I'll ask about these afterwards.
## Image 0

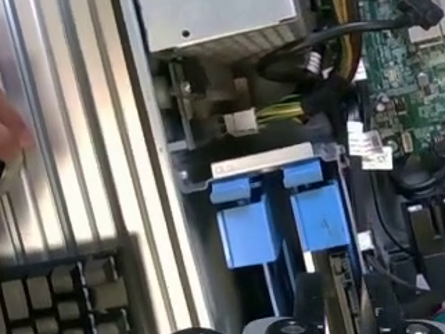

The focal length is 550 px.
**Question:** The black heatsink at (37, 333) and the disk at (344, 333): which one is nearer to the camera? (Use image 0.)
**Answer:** the disk

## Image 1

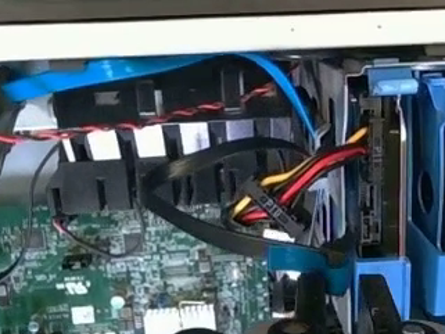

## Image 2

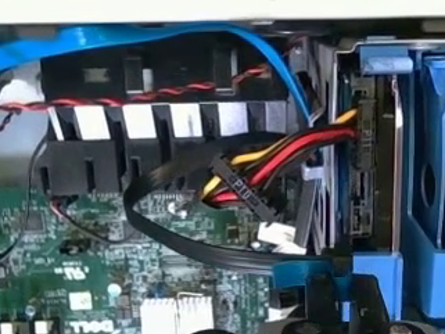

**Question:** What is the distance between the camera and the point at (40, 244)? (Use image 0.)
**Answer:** 44 cm

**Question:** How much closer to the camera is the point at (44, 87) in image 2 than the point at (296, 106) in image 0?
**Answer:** 6 cm

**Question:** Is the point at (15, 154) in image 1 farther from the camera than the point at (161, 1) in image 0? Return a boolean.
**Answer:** true

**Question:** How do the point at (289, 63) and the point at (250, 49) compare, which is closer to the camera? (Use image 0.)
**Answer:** the point at (250, 49)

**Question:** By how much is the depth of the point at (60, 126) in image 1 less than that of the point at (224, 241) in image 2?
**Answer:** 10 cm

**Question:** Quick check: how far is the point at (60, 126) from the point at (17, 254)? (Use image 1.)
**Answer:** 14 cm

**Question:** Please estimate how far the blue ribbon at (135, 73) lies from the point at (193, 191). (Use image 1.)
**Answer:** 10 cm

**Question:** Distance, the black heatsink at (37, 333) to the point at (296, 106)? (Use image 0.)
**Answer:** 25 cm

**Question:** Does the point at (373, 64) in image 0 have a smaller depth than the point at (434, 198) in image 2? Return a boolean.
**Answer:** false

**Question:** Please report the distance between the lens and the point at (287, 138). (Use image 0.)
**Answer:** 32 cm

